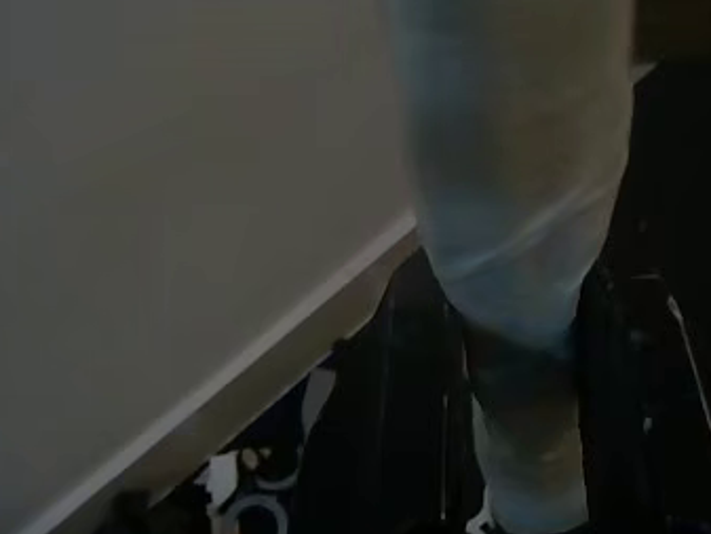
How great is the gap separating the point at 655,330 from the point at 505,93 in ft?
0.087

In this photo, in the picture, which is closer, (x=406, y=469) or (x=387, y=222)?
(x=406, y=469)

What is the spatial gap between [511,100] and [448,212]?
0.014 m

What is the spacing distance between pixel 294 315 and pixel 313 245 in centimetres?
8.7

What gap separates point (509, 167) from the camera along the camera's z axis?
0.069 meters

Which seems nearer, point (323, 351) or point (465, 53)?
point (465, 53)

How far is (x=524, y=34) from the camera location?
2.41 inches

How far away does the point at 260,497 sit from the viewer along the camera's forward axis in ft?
2.880

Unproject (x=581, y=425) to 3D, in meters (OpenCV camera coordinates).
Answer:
(0.025, 0.017, 0.092)

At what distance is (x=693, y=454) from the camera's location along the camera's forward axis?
0.067 meters

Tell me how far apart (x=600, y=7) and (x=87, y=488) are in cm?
85.5

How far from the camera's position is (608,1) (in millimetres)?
62

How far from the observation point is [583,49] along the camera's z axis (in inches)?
2.47

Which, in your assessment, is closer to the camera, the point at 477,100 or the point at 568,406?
the point at 477,100

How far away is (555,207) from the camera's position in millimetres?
73

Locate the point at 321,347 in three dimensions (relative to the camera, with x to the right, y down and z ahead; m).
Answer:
(-0.034, 0.086, 0.941)

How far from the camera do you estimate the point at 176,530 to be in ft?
2.788
